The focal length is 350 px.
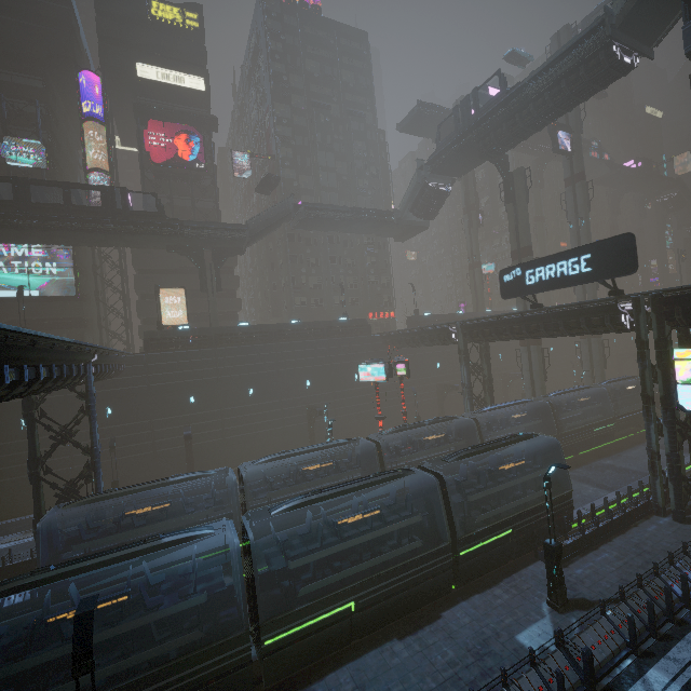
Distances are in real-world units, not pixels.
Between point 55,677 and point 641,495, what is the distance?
2824 centimetres

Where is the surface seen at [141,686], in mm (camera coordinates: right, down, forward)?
(-5679, 9505, 9641)

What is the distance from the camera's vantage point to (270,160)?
50.4 metres

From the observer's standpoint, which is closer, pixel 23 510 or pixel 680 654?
pixel 680 654

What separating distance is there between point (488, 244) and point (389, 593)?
7498 cm

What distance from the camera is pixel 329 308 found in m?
50.5

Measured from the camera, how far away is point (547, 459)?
19031 millimetres

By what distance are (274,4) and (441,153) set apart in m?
36.6

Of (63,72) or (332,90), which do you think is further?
(332,90)

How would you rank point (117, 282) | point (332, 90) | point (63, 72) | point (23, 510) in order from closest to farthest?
point (23, 510) → point (63, 72) → point (332, 90) → point (117, 282)

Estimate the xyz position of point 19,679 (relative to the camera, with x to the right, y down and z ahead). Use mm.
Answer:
(-9849, 10110, 10453)

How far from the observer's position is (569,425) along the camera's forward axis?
29156 mm

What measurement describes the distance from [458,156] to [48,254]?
4438 centimetres

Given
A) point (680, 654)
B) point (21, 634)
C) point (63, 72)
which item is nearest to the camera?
point (21, 634)

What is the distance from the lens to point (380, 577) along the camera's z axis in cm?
1302

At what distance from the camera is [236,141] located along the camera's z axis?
71.1m

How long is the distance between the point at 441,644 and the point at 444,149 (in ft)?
128

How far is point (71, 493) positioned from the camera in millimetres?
18094

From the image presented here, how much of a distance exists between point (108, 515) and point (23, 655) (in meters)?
19.7

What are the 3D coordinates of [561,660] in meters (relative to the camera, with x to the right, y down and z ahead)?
(6.61, 9.61, 10.55)

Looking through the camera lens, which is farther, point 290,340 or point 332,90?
point 332,90

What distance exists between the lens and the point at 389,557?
1344 centimetres

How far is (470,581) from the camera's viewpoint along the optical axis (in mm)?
15164
